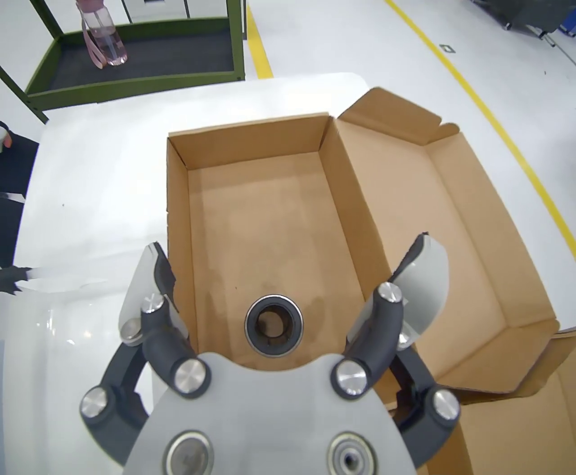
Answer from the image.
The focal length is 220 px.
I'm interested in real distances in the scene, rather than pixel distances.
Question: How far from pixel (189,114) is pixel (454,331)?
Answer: roughly 18.1 inches

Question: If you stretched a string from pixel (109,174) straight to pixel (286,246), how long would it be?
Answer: roughly 11.1 inches

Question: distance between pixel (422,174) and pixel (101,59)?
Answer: roughly 38.0 inches

